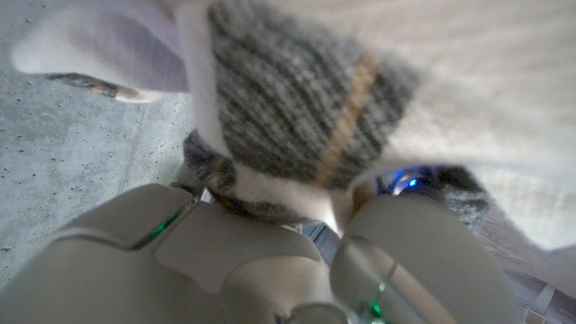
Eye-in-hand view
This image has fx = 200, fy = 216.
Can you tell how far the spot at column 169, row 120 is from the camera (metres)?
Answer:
0.487
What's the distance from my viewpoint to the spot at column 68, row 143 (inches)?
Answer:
12.8
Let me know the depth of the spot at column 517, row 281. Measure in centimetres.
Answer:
33.9
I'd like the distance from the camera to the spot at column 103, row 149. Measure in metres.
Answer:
0.372
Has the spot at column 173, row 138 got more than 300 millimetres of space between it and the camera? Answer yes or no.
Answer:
Yes.
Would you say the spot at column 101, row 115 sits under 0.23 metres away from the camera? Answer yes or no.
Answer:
No.
